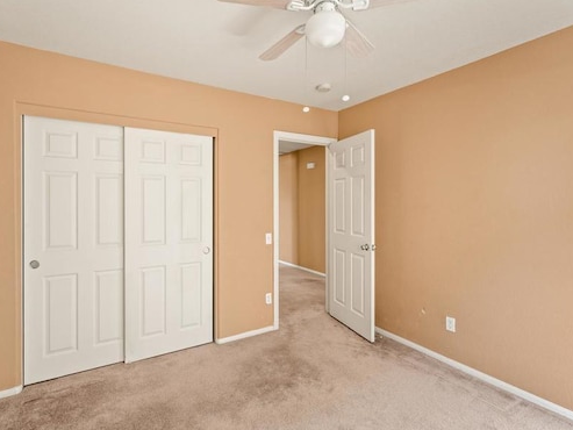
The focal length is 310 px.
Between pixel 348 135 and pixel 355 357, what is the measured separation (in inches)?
95.4

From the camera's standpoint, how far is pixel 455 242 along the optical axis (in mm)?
2757

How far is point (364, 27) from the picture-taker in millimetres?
2046

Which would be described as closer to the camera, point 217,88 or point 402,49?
point 402,49

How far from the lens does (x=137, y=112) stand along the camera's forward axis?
257 cm

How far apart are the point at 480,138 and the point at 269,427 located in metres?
2.61

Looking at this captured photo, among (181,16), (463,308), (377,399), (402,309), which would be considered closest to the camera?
(181,16)

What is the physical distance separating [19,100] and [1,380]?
200 cm

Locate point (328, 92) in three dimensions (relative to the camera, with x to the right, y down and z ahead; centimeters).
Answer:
(42, -127, 322)

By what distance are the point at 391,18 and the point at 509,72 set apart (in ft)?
3.60

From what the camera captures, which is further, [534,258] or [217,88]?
[217,88]

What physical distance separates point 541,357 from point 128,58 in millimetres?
3718

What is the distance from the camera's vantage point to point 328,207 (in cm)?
384

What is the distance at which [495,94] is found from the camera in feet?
8.14

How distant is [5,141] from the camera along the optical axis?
203cm

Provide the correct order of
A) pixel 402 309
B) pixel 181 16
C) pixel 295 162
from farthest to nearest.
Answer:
pixel 295 162
pixel 402 309
pixel 181 16

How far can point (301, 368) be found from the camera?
259cm

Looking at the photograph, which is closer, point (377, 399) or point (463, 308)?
point (377, 399)

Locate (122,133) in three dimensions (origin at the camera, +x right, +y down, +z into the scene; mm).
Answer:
(-1414, -703, 2533)

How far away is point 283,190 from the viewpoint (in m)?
6.78

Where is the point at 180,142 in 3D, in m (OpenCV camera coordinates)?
(-1.01, -0.69, 2.83)

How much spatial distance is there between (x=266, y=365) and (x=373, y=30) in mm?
2673

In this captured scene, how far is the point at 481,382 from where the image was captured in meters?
2.50
